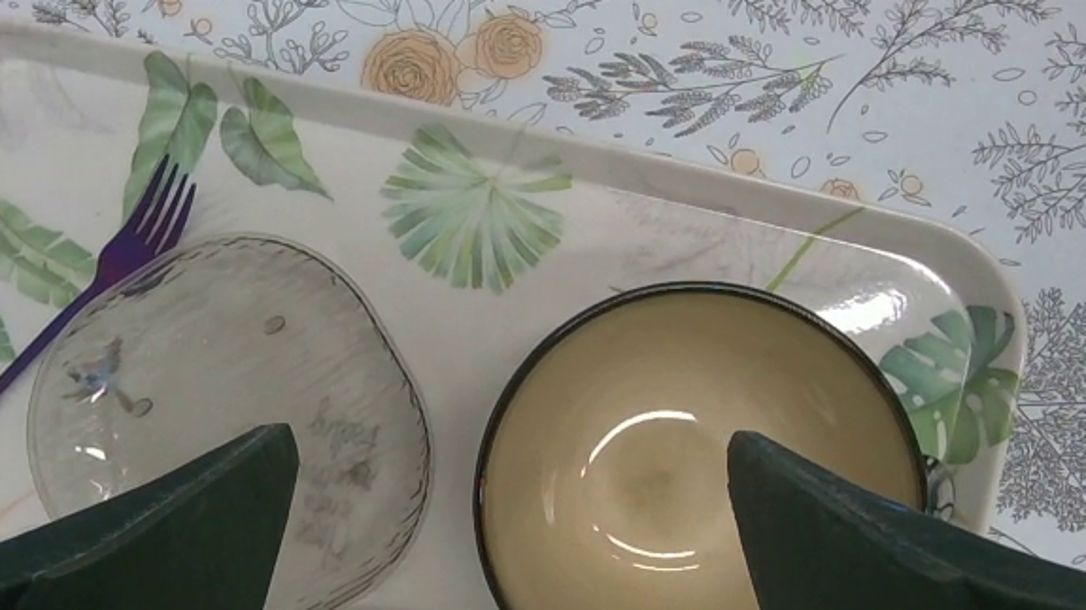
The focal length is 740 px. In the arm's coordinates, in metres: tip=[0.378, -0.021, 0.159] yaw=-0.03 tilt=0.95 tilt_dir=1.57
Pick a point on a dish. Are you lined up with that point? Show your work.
Dish: pixel (612, 558)
Going straight down, the gripper lands at: (521, 434)
Offset right in the image: about 0.030 m
Offset up in the image: about -0.044 m
Image right, in the arm's axes = (cos(yaw), sin(yaw)) = (cos(-0.03), sin(-0.03)) = (1.000, -0.030)
Image up, in the arm's axes = (-sin(yaw), cos(yaw)) = (0.030, 1.000)
Move = offset right * image right + offset up * image up = 0.030 * (1.000, -0.030) + (-0.044) * (0.030, 1.000) = (0.029, -0.045) m
Target = tip + move = (0.378, -0.021) + (0.029, -0.045) = (0.407, -0.066) m
Length of the move = sqrt(0.029^2 + (-0.045)^2) = 0.054 m
Lined up (within 0.02 m)? 0.054 >= 0.02, so no
